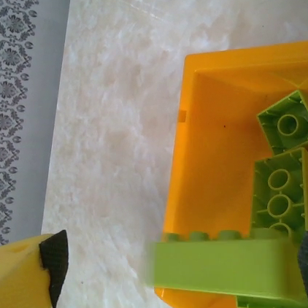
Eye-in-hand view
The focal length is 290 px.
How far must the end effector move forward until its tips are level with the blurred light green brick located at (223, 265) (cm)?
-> 1.7 cm.
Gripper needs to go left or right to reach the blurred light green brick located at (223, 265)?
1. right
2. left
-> 1.
